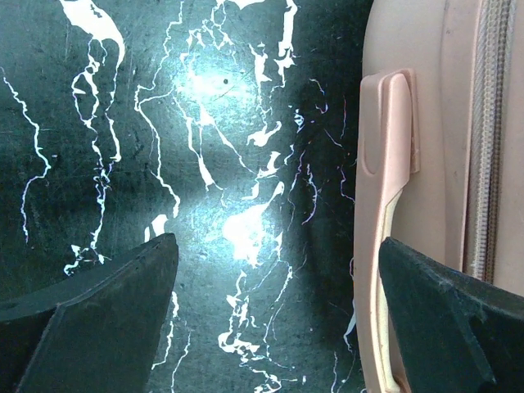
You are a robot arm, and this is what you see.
<question>which way to nudge the arm for the zipper seen at <494, 30>, left or right
Answer in a sentence.</question>
<answer>In the photo, the zipper seen at <494, 30> is found to the right of the gripper.</answer>
<question>Could you estimate how far the zipper seen at <494, 30> is from the camera? Round it. Answer in a sentence.</question>
<answer>Seen from the camera, the zipper seen at <494, 30> lies at a depth of 11 centimetres.</answer>
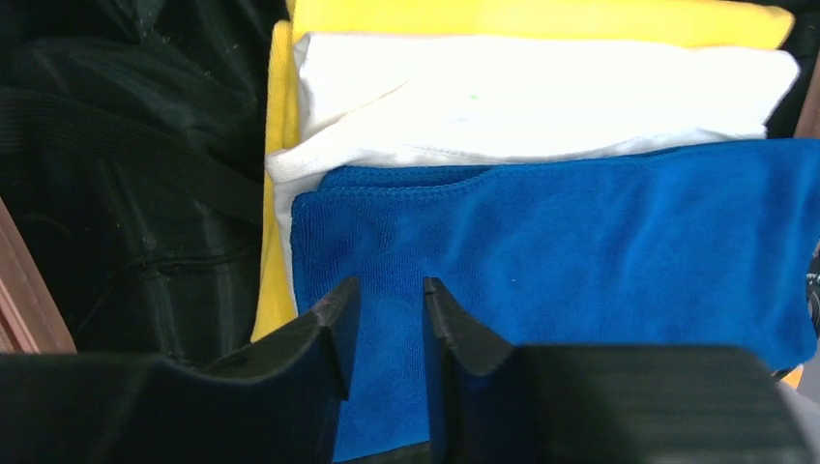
<question>which way to nudge the arm for the blue cloth seen at <644, 248>, left or right
Answer in a sentence.</question>
<answer>In the photo, the blue cloth seen at <644, 248> is found to the right of the gripper.</answer>
<question>Could you estimate how far the blue cloth seen at <644, 248> is from the camera? Round it. Answer in a sentence.</question>
<answer>Seen from the camera, the blue cloth seen at <644, 248> lies at a depth of 22 centimetres.</answer>
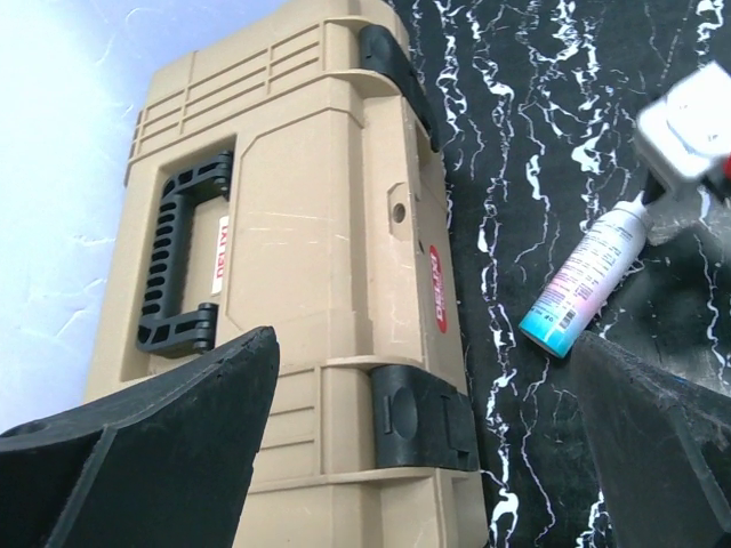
<question>which way to nudge the arm for the tan toolbox seen at <283, 234>, left or right
Answer in a sentence.</question>
<answer>In the photo, the tan toolbox seen at <283, 234> is found to the left of the gripper.</answer>
<question>Could you estimate how far the tan toolbox seen at <283, 234> is from the camera? Round it. Answer in a sentence.</question>
<answer>Seen from the camera, the tan toolbox seen at <283, 234> lies at a depth of 29 centimetres.</answer>
